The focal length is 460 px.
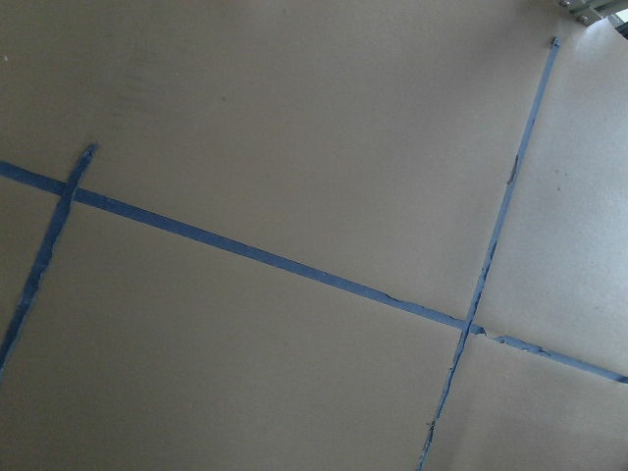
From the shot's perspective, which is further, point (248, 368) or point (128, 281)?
point (248, 368)

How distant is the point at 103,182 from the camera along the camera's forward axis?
33.5cm

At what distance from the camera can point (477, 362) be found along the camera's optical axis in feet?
1.649

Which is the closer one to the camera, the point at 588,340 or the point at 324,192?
the point at 324,192

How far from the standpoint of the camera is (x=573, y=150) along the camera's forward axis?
541 mm

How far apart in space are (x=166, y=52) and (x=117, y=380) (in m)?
0.253

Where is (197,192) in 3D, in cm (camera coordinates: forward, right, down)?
(36.4, -9.3, -3.6)

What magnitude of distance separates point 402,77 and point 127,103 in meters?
0.249

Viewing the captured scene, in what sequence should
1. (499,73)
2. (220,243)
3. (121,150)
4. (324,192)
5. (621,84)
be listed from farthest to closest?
(621,84) → (499,73) → (324,192) → (220,243) → (121,150)

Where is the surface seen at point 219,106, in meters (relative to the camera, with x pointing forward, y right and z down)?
(0.366, -0.076, -0.106)

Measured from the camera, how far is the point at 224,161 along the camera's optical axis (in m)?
0.371

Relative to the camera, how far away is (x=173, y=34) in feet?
1.141

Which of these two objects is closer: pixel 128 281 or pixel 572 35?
pixel 128 281

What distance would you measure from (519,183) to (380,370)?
0.847ft

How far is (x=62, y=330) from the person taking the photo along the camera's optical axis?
331mm

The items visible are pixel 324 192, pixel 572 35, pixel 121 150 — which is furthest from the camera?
pixel 572 35

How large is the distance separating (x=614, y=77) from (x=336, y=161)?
15.90 inches

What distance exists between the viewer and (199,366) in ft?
1.232

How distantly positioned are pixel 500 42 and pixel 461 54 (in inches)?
2.20

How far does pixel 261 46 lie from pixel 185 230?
0.535 ft

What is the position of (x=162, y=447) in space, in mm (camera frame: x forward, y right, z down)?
(367, -123, 169)

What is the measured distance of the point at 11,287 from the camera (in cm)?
31.6

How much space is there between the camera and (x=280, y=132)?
1.275 ft
